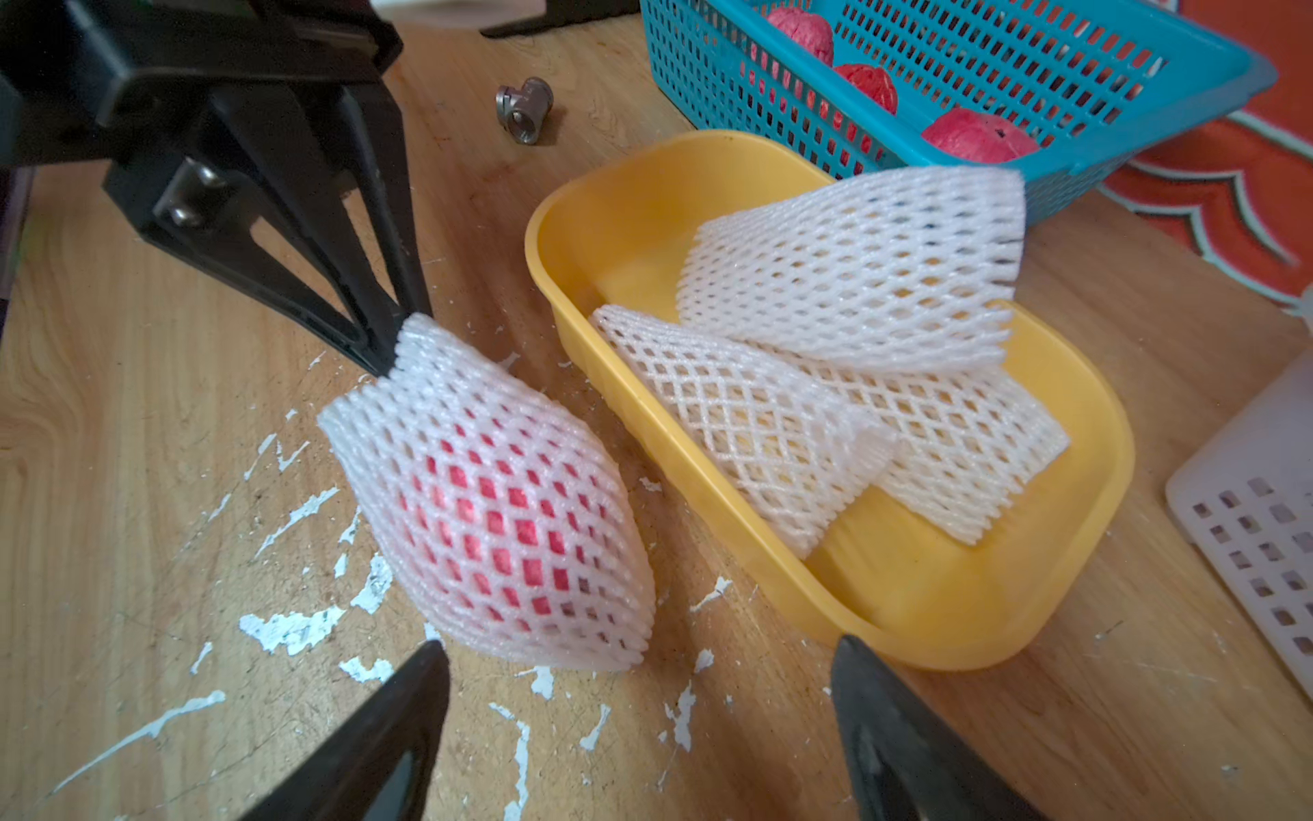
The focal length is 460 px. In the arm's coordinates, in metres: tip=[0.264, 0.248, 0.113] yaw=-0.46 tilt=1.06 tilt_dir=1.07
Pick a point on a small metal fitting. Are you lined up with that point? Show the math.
Small metal fitting: at (525, 109)
Spot straight below the gripper: (625, 697)
Error right in the picture ≈ -0.087 m
Error up in the picture ≈ 0.350 m
Picture right, in the arm's axes = (cos(yaw), sin(yaw)) = (cos(-0.46), sin(-0.46)) = (0.896, -0.444)
Picture up, in the arm's axes = (-sin(yaw), cos(yaw)) = (0.444, 0.896)
Move = error right × picture right + error up × picture up = -0.087 × (0.896, -0.444) + 0.350 × (0.444, 0.896) = (0.077, 0.352) m
Goal = tip + move = (0.264, 0.248) + (0.077, 0.352) = (0.341, 0.600) m
Length of the move = √(0.077² + 0.352²) = 0.360 m
Lined up (within 0.02 m)? 0.360 ≥ 0.02, so no
